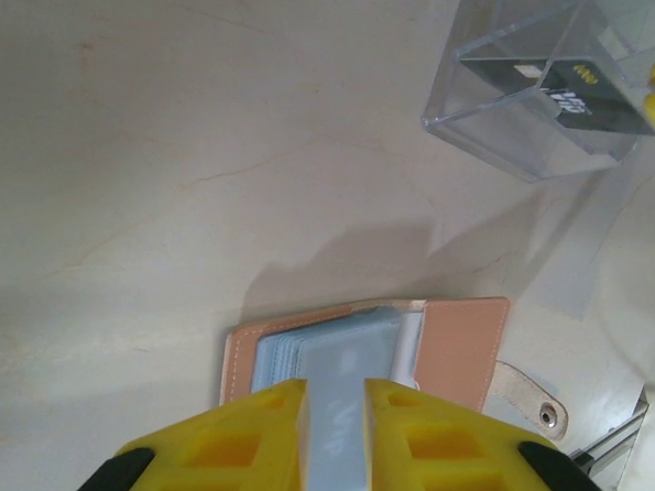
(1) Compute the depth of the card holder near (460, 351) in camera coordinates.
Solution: The card holder near (460, 351) sits about 22.8 centimeters away.
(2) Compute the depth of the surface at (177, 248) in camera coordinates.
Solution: The surface at (177, 248) sits about 13.7 centimeters away.
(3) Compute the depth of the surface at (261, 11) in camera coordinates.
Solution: The surface at (261, 11) sits about 13.0 centimeters away.
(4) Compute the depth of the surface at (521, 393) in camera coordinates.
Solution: The surface at (521, 393) sits about 24.1 centimeters away.
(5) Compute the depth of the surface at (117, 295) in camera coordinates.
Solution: The surface at (117, 295) sits about 13.0 centimeters away.
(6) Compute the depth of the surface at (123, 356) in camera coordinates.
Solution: The surface at (123, 356) sits about 13.6 centimeters away.
